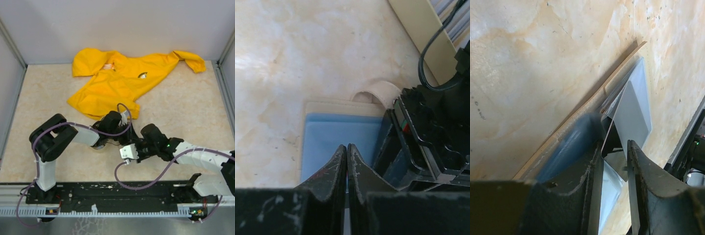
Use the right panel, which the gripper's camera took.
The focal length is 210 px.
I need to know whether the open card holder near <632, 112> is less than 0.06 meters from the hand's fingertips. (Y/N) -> Y
